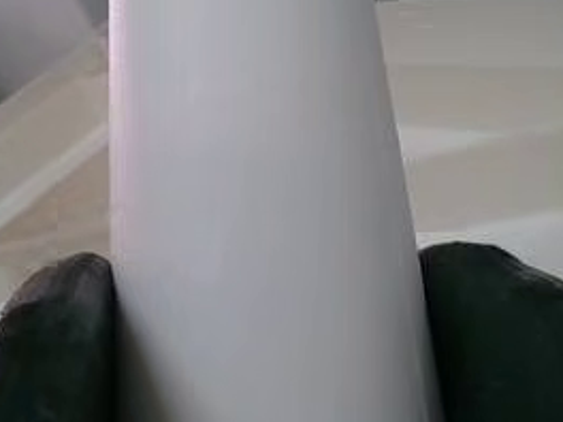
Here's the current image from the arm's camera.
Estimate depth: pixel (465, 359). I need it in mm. I'd say 75 mm.
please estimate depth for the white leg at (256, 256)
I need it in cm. Around 7.9 cm.
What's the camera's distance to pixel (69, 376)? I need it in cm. Depth: 6.8 cm.
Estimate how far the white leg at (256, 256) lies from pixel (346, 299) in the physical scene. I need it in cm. Straight line: 0.9 cm.
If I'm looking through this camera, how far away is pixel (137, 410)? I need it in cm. That's 7.8 cm.
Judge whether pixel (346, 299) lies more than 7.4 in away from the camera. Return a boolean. false
